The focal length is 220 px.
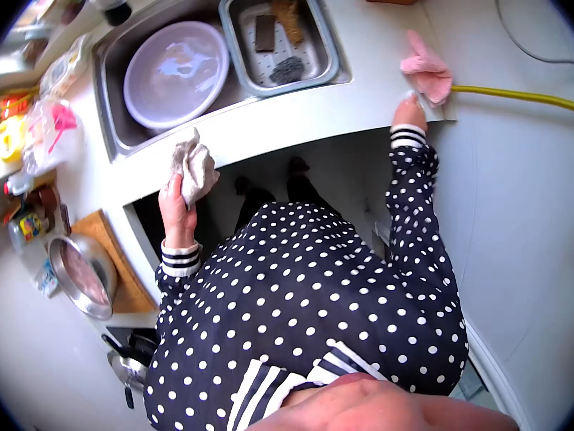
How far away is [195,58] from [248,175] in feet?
2.661

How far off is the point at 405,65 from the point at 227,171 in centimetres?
120.9

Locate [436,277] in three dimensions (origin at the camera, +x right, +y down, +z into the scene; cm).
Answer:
(19.5, 8.0, 23.0)

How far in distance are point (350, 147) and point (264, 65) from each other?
2.677 ft

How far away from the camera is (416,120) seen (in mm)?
366

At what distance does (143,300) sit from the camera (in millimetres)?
539

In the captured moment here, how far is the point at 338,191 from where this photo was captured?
1325mm

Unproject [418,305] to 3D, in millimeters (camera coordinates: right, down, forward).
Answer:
(144, 98, 197)

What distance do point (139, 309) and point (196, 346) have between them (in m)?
0.549

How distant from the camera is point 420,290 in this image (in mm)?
220

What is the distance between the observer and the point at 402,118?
1.237 ft

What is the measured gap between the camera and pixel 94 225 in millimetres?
432

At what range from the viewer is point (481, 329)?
16.48 inches

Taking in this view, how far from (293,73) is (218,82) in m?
0.197

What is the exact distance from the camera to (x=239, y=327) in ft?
0.674

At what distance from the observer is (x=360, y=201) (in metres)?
1.343

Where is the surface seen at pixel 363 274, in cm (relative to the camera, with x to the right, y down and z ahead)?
(9.2, 7.1, 24.8)

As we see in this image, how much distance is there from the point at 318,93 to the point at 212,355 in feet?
1.626
